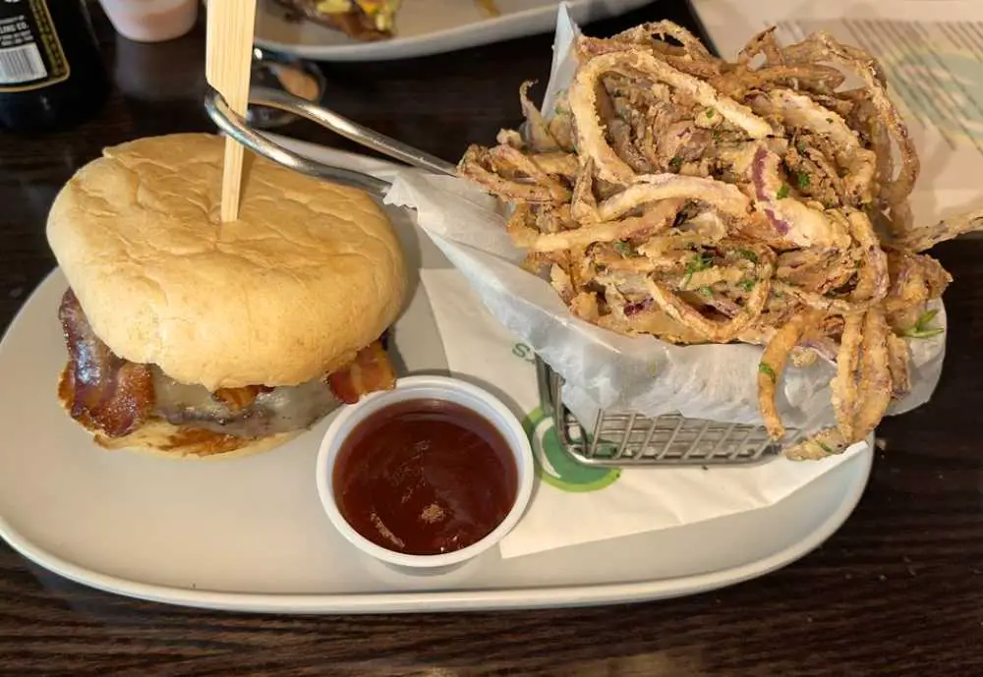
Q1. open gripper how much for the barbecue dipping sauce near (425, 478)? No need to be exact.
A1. roughly 0.06 m

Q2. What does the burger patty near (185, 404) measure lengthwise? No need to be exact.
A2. roughly 0.11 m

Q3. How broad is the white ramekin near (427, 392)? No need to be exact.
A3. roughly 0.07 m

